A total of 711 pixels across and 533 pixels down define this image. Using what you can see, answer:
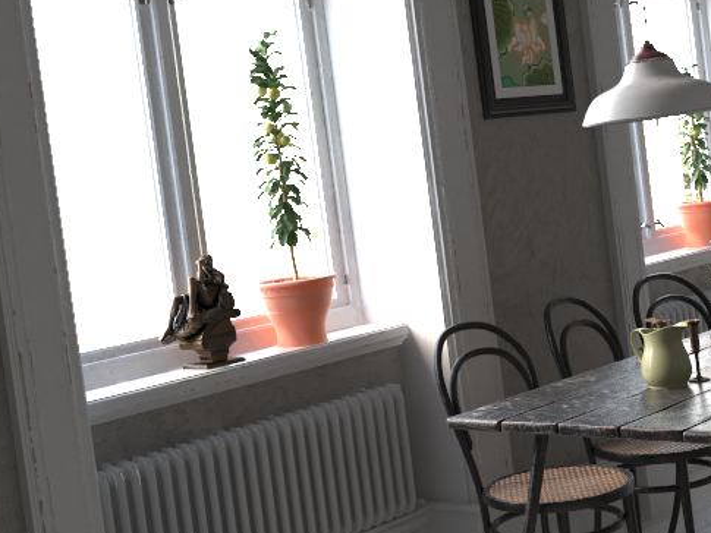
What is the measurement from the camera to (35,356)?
122 inches

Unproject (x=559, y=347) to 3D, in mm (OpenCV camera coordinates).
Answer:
(718, 286, 4580)

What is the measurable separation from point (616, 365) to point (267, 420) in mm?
1082

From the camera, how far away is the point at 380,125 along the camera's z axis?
167 inches

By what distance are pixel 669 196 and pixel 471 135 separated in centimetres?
862

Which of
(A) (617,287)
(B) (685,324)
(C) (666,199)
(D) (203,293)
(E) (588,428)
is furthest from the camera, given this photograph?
(C) (666,199)

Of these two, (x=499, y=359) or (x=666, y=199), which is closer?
(x=499, y=359)

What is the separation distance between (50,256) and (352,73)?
1507 mm

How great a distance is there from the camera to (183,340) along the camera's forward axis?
12.4 feet

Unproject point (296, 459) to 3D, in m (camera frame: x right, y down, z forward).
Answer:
(-0.17, 0.57, 3.88)

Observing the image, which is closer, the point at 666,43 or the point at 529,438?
the point at 529,438

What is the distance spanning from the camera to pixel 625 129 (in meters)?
4.87

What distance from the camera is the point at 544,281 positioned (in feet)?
14.9

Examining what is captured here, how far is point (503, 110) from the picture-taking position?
439 centimetres

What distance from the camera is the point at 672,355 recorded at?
3.48 m

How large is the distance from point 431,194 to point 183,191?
793 millimetres

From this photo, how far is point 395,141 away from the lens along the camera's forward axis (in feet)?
13.8

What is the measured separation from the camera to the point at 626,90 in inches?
129

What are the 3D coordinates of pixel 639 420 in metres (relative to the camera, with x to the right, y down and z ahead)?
(0.69, 0.37, 3.14)

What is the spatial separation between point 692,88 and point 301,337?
1434 mm

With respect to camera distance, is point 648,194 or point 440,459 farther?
point 648,194

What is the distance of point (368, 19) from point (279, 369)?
3.90 feet

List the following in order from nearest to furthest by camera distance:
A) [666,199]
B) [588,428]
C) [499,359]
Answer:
[588,428] < [499,359] < [666,199]
